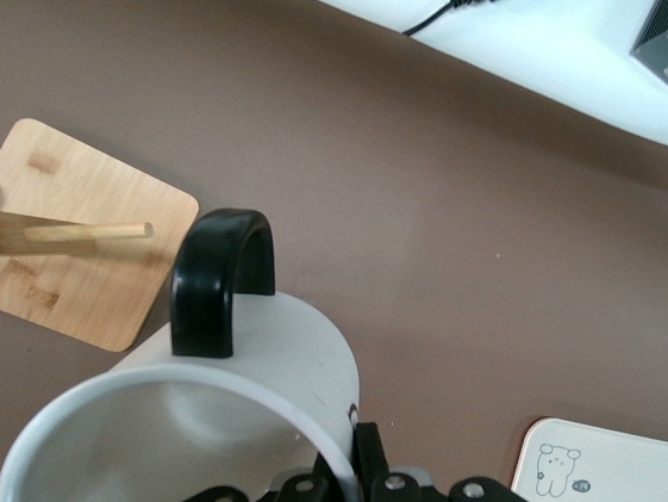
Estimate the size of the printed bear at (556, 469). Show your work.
Actual size ≈ 5.9 cm
Opposite edges: (551, 495), (561, 447)
Size in pixels = sqrt((561 - 551)^2 + (495 - 447)^2) = 49 px
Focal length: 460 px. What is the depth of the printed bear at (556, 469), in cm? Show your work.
Depth = focal length * actual size / size in pixels = 460 * 5.9 / 49 = 55.4 cm
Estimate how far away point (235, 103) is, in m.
0.446
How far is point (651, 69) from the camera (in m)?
0.580
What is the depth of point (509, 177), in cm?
52.9
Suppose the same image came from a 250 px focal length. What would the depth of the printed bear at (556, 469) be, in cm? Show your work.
Depth = focal length * actual size / size in pixels = 250 * 5.9 / 49 = 30.1 cm
